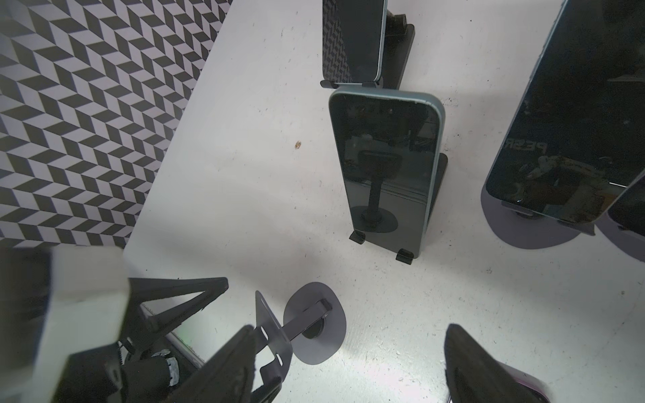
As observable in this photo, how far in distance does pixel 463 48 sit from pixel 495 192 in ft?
0.66

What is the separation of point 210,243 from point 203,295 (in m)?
0.20

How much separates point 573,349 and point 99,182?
69.8cm

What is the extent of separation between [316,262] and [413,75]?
0.26 meters

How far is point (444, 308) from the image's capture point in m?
0.23

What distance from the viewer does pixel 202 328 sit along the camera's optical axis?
339mm

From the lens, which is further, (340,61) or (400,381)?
(340,61)

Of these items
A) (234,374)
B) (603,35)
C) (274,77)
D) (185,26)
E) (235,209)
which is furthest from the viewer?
(185,26)

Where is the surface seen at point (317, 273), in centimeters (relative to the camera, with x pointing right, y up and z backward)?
(-3.4, -7.4, -28.5)

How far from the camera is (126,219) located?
457 millimetres

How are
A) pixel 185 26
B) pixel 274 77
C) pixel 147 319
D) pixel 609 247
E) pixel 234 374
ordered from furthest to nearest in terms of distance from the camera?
pixel 185 26 → pixel 274 77 → pixel 609 247 → pixel 147 319 → pixel 234 374

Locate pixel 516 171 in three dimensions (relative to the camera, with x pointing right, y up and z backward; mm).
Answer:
(122, 28, -160)

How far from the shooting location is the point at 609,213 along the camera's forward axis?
7.35 inches

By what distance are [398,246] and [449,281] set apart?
63mm

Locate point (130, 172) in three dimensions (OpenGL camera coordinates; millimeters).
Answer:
(-426, 74, -445)

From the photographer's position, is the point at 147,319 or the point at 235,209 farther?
the point at 235,209

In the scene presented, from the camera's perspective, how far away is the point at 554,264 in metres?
0.20

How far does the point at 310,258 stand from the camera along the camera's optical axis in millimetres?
294

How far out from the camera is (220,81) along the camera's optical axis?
0.46 m

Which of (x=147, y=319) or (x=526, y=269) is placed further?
(x=526, y=269)

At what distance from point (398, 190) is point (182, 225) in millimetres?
414

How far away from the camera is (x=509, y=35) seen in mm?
257

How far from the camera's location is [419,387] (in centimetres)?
21.9
